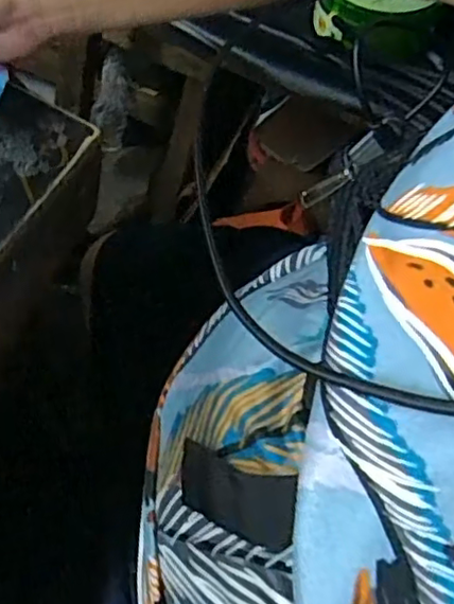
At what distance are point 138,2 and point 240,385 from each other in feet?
0.699

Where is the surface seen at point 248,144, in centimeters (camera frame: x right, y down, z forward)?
(3.4, -24.2, 93.4)

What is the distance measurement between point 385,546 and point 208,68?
2.461ft

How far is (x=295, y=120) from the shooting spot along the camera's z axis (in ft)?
2.857

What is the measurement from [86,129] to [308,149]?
619 millimetres

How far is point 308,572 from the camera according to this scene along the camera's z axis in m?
0.250

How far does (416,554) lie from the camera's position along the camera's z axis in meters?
0.225

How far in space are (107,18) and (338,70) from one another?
0.885ft

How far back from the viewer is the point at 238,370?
340 millimetres

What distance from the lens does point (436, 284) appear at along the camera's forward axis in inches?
9.89

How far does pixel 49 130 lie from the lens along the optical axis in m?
0.327

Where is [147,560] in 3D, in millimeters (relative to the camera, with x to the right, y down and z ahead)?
(-45, 128, 359)

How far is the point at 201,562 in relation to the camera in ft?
1.084

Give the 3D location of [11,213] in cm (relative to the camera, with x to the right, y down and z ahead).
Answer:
(-10.9, -4.4, 29.9)

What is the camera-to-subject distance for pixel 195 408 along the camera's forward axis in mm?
349

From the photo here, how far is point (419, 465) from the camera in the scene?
242 millimetres
